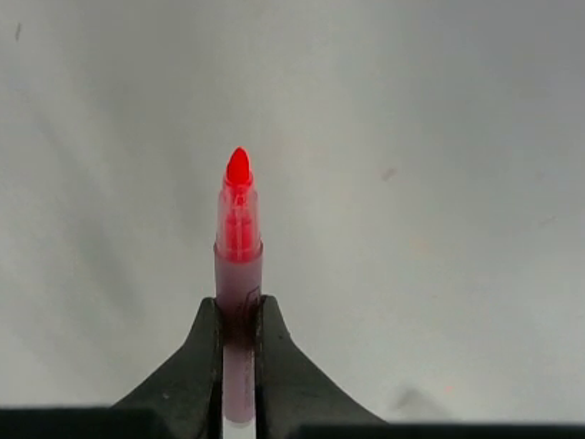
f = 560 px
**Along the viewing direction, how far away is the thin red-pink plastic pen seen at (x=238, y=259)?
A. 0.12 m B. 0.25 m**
A

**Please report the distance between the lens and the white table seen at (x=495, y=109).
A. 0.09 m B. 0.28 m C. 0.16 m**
B

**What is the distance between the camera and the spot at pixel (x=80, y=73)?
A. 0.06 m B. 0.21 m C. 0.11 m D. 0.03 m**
B

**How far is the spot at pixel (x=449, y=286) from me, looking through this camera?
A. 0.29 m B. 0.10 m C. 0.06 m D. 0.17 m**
A

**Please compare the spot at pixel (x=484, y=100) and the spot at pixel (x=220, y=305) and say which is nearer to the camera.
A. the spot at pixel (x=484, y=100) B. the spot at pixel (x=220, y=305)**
B

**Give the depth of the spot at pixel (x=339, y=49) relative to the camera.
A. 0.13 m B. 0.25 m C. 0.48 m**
B

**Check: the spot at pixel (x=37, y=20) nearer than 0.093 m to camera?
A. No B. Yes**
A

